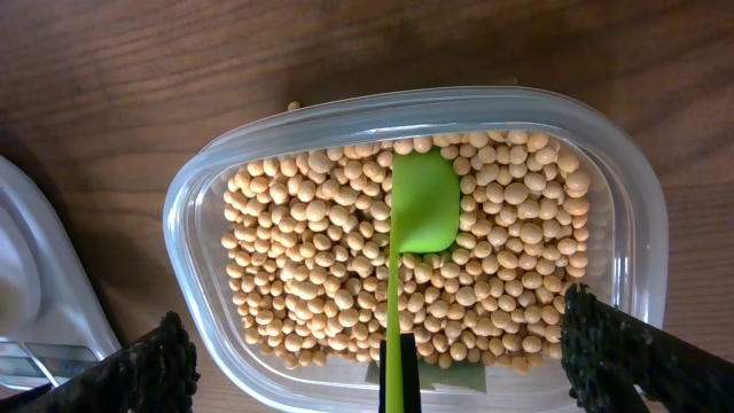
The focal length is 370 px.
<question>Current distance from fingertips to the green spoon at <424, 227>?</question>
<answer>5.1 centimetres</answer>
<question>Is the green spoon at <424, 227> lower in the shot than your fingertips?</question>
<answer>no</answer>
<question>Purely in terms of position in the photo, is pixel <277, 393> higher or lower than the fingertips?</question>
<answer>lower</answer>
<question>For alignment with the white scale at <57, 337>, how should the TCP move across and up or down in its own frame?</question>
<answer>left: 22.5 centimetres, down: 13.0 centimetres</answer>
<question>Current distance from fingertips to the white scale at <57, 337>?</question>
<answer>29.2 centimetres</answer>
